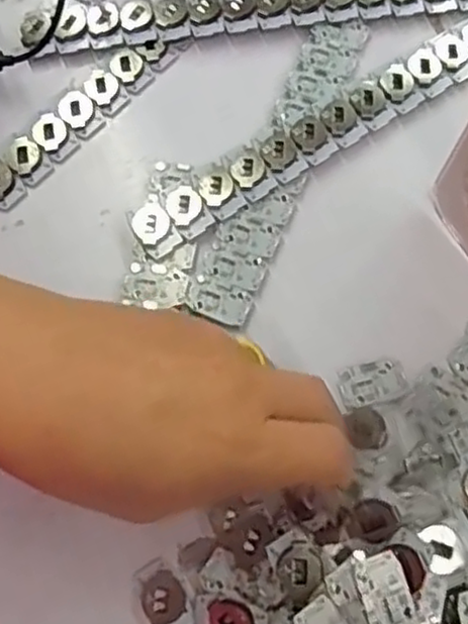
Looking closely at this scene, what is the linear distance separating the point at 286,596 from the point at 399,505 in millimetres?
58

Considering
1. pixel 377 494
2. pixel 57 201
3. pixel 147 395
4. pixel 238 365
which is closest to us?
pixel 147 395

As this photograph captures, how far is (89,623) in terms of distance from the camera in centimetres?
31.6

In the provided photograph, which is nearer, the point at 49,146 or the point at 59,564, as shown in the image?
the point at 59,564

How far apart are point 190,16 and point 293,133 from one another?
0.09 meters

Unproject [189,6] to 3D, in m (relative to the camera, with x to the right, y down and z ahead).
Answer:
(-0.024, -0.164, 0.373)

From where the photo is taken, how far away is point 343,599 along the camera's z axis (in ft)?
0.95

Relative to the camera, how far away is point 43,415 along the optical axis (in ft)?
0.74

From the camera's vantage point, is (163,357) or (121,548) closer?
(163,357)

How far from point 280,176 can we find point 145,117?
82 millimetres

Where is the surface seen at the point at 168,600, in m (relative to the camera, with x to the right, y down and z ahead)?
(-0.027, 0.118, 0.311)

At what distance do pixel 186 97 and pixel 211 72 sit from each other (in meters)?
0.02

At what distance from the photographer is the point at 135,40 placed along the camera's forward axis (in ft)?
1.22

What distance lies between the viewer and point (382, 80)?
14.11 inches

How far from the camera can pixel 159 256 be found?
0.34 meters

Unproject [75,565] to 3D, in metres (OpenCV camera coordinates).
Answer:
(-0.067, 0.107, 0.321)

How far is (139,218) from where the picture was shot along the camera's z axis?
343mm

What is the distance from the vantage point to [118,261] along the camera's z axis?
0.35 m

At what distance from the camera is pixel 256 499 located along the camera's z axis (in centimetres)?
32.0

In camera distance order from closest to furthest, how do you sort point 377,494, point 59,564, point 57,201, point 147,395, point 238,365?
point 147,395 < point 238,365 < point 377,494 < point 59,564 < point 57,201

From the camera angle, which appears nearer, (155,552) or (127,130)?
(155,552)

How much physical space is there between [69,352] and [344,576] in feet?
0.46
